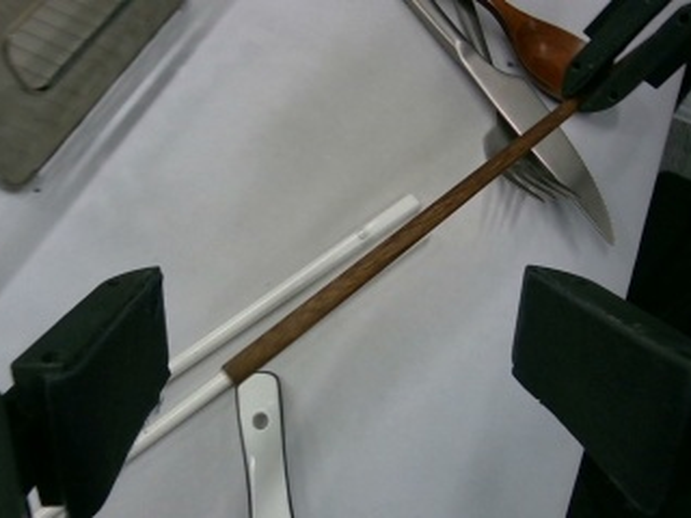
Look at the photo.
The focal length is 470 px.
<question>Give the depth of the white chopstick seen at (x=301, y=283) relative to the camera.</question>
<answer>0.203 m.</answer>
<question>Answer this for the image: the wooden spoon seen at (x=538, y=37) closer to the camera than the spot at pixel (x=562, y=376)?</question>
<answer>No.</answer>
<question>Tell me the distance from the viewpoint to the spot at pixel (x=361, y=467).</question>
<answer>0.180 m.</answer>
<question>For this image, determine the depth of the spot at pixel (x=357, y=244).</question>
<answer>0.213 m.</answer>
